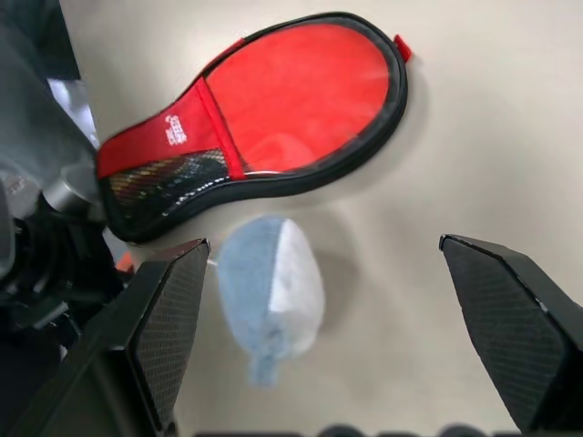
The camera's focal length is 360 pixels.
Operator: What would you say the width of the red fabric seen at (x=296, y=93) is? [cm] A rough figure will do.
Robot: Roughly 13 cm.
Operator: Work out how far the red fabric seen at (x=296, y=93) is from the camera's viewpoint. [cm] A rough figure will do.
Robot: Roughly 29 cm.
